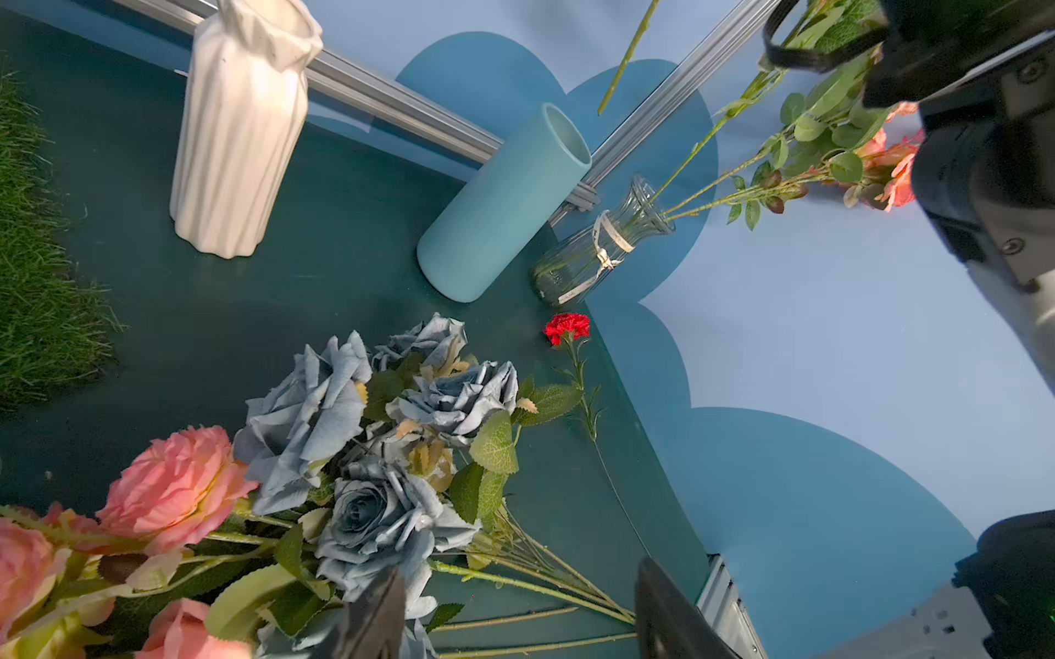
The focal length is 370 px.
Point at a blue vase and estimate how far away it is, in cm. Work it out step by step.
Pixel: (522, 184)
Edges: (433, 285), (574, 126)
Span in the image = √((574 − 433)² + (285 − 126)²) = 213 px
Actual span ≈ 21.5 cm
Depth = focal length × actual span / span in the image = 370 × 21.5 / 213 = 37.3 cm
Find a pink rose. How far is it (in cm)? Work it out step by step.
Pixel: (173, 495)
Edges: (138, 455), (214, 529)
Span in the image = √((214 − 138)² + (529 − 455)²) = 106 px
Actual span ≈ 5.0 cm
Depth = focal length × actual span / span in the image = 370 × 5.0 / 106 = 17.5 cm
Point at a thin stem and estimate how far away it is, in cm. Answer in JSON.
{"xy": [554, 612], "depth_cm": 37.3}
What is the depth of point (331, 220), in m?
0.375
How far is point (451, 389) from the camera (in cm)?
22.8
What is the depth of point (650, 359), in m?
0.690
